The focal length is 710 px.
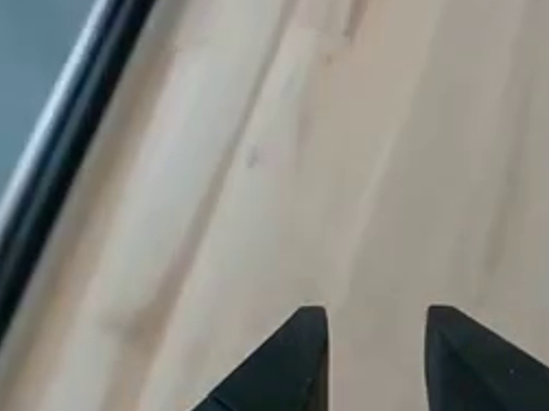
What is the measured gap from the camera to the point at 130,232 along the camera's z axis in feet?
1.393

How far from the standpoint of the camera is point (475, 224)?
0.363 metres

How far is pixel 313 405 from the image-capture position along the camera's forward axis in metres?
0.076

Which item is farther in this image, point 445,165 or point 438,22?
point 438,22

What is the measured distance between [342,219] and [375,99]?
7.4 centimetres

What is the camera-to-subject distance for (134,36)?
469mm

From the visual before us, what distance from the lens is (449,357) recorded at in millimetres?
89

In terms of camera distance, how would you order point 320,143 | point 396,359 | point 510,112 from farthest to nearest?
point 320,143
point 510,112
point 396,359

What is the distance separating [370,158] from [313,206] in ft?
0.136

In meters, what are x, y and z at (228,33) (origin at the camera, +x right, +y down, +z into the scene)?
(-0.028, -0.108, 0.451)

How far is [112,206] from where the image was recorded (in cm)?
43.4

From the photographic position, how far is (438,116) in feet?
1.280

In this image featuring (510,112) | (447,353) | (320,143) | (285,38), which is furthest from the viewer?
(285,38)

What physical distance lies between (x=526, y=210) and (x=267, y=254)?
0.458ft

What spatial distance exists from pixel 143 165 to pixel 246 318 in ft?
0.391

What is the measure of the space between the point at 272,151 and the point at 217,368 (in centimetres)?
12.6

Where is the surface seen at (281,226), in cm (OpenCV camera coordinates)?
(0.4, 1.2, 39.7)

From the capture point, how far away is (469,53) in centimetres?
39.8

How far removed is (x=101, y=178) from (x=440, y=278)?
8.48 inches

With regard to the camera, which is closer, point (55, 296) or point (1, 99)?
point (55, 296)

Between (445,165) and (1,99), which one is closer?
(445,165)

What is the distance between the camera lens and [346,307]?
14.56 inches

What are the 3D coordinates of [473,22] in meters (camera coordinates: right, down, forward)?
(0.115, -0.105, 0.403)
